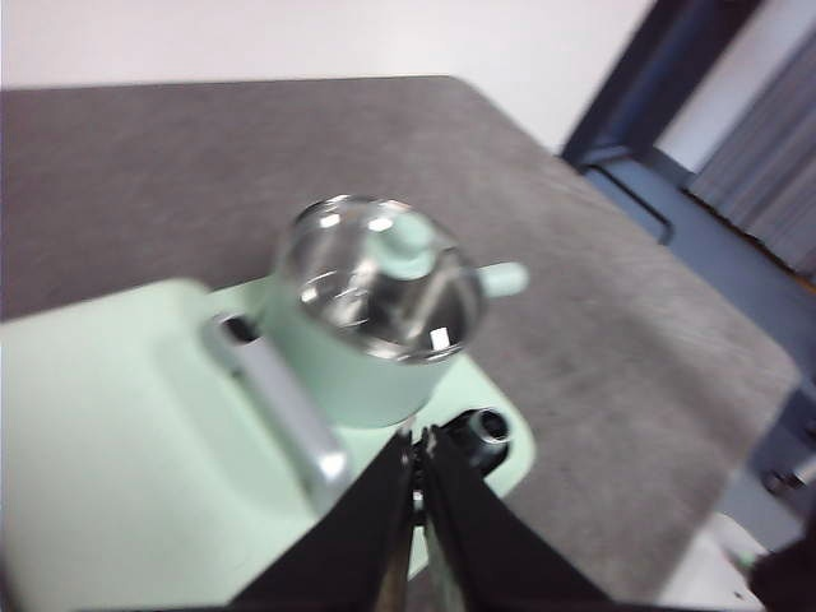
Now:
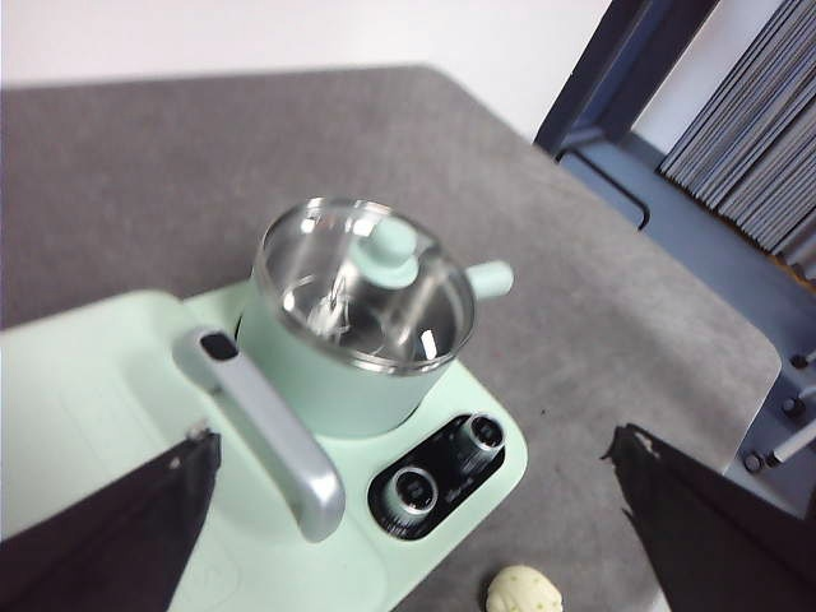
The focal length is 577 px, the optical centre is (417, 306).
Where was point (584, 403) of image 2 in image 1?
[594, 408]
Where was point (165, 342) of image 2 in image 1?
[191, 327]
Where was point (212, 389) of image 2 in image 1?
[233, 372]
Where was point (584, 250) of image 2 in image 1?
[601, 260]
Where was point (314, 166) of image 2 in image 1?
[338, 171]
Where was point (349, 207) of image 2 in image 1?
[370, 204]
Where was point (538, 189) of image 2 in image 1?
[557, 199]
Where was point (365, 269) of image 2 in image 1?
[381, 263]
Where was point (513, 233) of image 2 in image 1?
[530, 241]
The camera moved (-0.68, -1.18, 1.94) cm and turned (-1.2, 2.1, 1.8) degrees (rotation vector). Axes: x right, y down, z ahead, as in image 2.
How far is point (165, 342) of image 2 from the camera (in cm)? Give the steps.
Same point in image 1: (191, 327)
Lens distortion: small
With the camera's turn undone = (191, 327) rotated by (1.2, -2.1, -1.8) degrees = (167, 323)
Disparity in y = 323 − 342 = -19 px
Pixels from centre = 323 − 306 = 17 px
Depth = (focal length × move down − pixels from centre × move ahead) ÷ disparity = (577 × (-1.18) − 17 × 1.94) ÷ (-19) = (-680.86 − 32.98) ÷ (-19) = -713.84 ÷ (-19) = 37.6 cm
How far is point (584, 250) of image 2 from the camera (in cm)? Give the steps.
Same point in image 1: (601, 260)
Lens distortion: small
With the camera's turn undone = (601, 260) rotated by (1.2, -2.1, -1.8) degrees = (577, 243)
Disparity in x = 577 − 584 = -7 px, too small to triangulate
Estimated depth ≈ 84.5 cm
